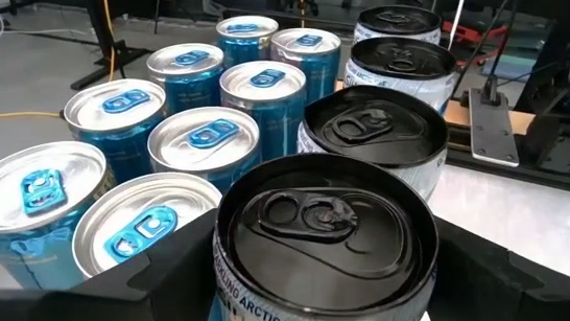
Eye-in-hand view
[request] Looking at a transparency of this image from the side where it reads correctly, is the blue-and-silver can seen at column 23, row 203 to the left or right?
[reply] left
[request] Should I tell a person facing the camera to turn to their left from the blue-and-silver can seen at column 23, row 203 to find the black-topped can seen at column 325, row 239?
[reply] yes
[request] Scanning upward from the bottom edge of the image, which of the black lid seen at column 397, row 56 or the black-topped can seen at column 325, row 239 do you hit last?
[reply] the black lid
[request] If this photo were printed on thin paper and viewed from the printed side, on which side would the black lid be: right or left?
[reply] right
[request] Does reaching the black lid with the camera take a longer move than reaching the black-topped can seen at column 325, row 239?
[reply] yes
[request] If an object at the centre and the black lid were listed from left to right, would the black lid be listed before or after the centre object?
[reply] after
